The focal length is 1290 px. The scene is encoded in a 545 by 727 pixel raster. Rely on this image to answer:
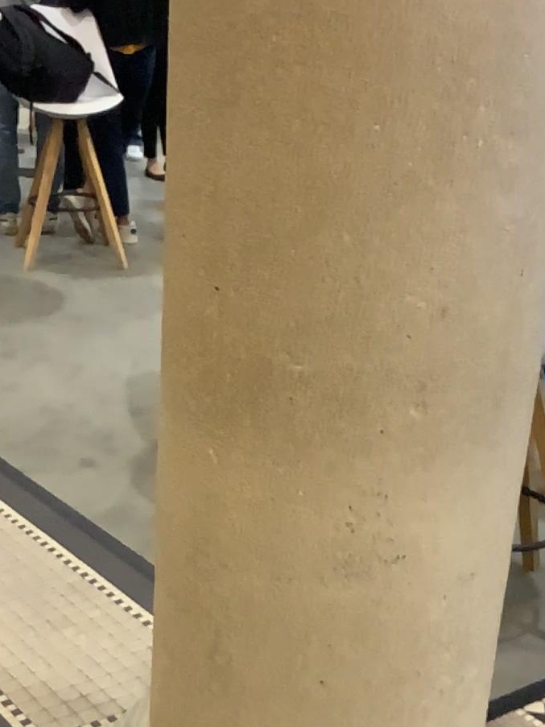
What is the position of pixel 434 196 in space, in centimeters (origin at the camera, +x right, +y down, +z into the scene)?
(19, -19, 156)

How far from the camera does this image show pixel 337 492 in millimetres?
1667

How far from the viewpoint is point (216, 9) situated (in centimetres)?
156

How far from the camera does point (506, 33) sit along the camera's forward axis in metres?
1.52

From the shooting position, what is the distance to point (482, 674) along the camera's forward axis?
6.27 ft

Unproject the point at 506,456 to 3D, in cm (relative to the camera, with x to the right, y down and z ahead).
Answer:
(32, 13, 176)

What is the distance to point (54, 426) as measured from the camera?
403 centimetres

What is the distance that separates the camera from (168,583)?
1.83 metres

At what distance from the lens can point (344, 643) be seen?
5.70 ft

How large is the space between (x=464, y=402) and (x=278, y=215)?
1.13 feet

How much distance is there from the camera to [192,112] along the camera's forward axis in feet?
5.34

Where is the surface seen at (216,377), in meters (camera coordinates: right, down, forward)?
(-0.07, 0.02, 1.69)

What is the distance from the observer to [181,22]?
1.60 metres
